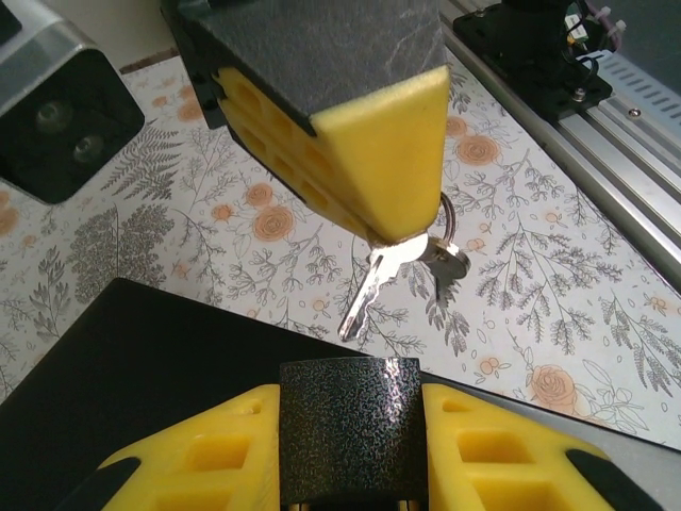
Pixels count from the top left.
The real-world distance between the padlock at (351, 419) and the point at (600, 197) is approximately 346 mm.
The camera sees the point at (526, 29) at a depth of 399 mm.
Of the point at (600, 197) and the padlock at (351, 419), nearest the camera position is the padlock at (351, 419).
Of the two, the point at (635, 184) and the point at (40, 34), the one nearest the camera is the point at (40, 34).
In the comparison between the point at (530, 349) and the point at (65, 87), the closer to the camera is the point at (65, 87).
